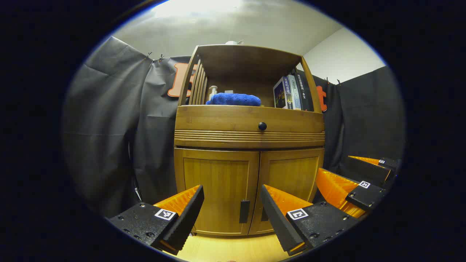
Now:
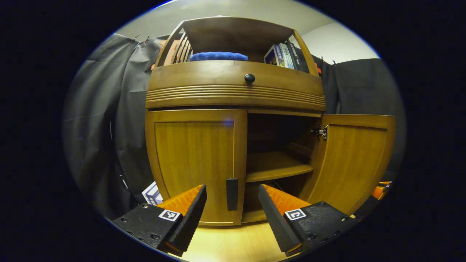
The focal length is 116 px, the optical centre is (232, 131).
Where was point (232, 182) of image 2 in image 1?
[245, 203]
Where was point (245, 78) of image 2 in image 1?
[259, 126]
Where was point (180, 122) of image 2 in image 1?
[206, 159]
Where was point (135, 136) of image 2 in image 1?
[153, 157]
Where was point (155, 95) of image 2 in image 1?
[183, 134]
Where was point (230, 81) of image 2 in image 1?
[246, 128]
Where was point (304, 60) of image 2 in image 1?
[309, 93]
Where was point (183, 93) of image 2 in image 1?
[208, 136]
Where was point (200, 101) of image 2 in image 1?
[223, 144]
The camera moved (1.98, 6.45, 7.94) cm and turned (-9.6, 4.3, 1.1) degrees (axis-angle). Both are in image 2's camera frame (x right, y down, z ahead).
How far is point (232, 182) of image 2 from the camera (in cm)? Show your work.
Same point in image 1: (245, 203)
Lens distortion: too large to triangulate
Depth by eye ≈ 26.4 cm
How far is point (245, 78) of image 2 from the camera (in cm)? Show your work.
Same point in image 1: (259, 126)
Lens distortion: too large to triangulate
Depth by eye ≈ 24.1 cm
